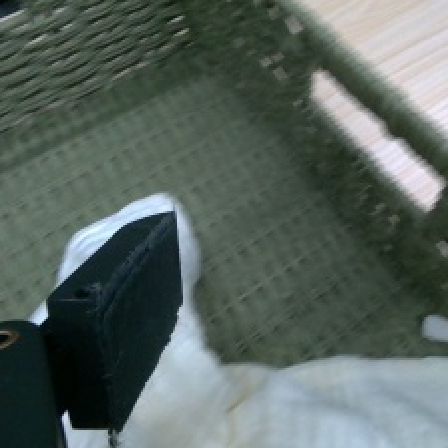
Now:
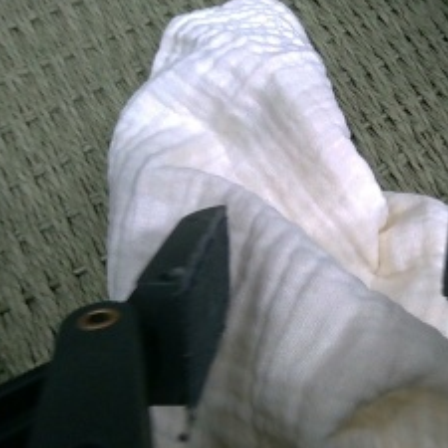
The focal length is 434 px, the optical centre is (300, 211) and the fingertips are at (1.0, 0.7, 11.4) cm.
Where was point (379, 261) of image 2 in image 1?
[231, 436]
